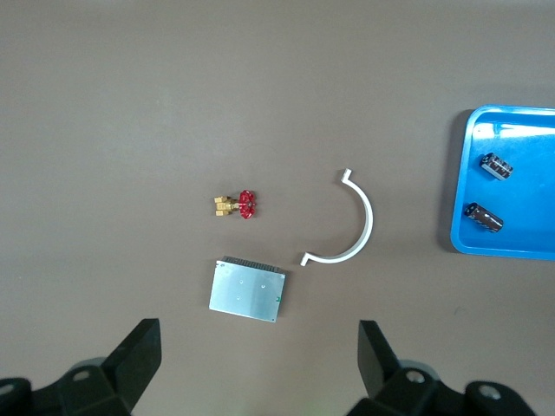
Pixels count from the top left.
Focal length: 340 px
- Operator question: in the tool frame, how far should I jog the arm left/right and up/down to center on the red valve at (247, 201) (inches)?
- Go 1.9 inches to the left and 1.6 inches up.
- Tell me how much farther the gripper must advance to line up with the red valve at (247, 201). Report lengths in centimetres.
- 44.2 centimetres from the fingertips.
